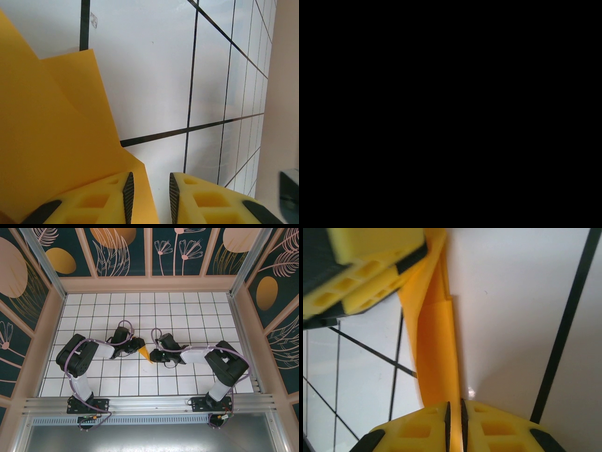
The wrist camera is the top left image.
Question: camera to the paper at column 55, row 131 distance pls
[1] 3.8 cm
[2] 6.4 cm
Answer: 2

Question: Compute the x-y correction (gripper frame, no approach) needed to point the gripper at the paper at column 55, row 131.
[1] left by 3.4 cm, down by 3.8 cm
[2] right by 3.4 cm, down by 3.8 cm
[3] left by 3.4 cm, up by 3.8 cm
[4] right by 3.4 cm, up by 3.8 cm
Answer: 3

